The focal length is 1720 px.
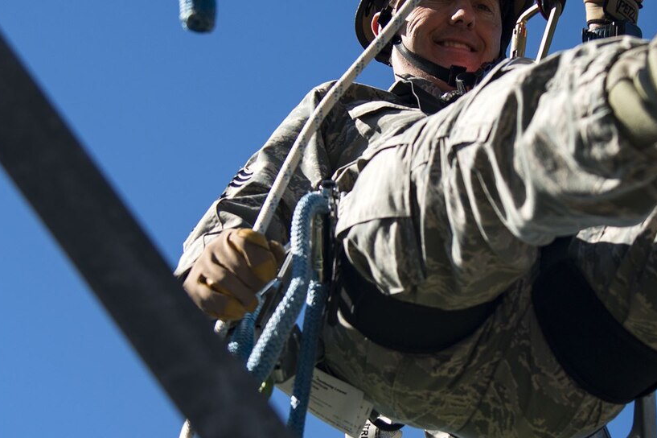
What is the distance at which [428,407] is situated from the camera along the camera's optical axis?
382 centimetres

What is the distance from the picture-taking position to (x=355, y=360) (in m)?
3.77

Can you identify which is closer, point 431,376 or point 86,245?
point 86,245

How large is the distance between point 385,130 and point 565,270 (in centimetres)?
67

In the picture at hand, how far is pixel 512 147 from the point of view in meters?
2.71

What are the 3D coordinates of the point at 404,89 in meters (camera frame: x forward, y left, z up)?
(4.30, -0.19, 0.32)

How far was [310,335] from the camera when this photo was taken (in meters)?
3.27

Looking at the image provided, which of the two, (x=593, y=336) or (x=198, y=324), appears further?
(x=593, y=336)

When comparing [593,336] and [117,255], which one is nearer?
[117,255]

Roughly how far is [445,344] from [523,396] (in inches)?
9.4

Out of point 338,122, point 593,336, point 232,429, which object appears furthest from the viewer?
point 338,122

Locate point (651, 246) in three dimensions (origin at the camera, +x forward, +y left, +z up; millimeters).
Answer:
(3231, -610, -52)

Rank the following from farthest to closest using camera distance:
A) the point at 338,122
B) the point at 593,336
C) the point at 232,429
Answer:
the point at 338,122 > the point at 593,336 > the point at 232,429

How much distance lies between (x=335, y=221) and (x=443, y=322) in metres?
0.31

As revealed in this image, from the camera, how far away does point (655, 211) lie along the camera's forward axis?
3155 mm

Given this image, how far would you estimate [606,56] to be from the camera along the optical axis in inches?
96.6

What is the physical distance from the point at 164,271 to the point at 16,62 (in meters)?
0.25

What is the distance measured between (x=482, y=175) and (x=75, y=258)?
1.23m

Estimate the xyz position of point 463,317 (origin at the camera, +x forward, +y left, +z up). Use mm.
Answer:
(3556, -279, -204)

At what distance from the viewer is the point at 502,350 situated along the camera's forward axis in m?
3.69

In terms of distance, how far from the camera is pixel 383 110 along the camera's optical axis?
13.5ft

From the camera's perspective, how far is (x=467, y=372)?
3724 mm

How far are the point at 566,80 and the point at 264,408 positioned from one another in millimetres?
1062
